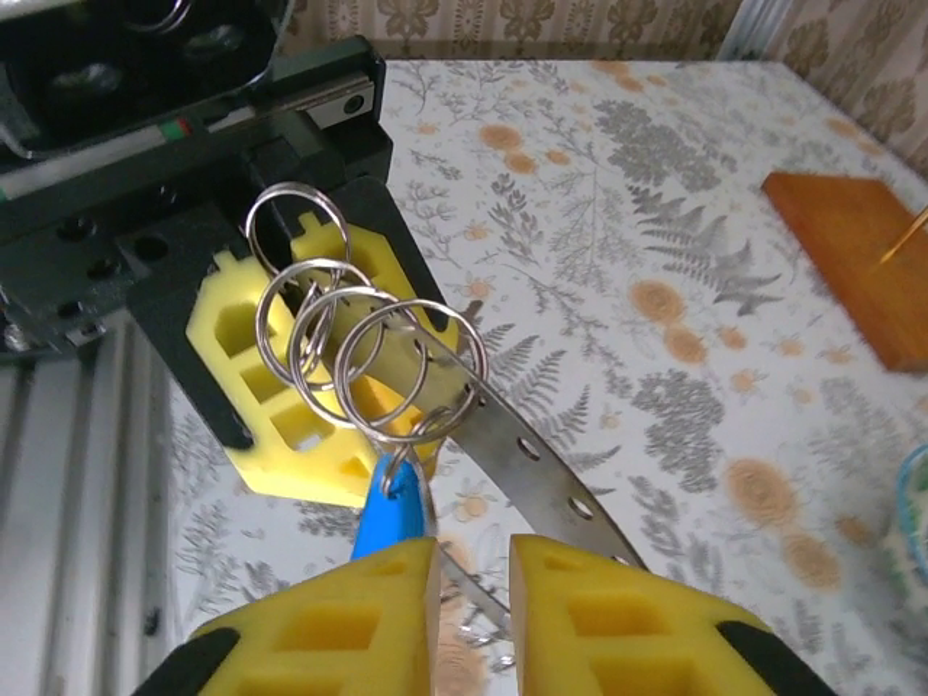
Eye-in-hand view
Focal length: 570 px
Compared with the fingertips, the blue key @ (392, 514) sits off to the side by 1.5cm to the left.
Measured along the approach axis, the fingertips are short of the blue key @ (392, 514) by 1.4cm.
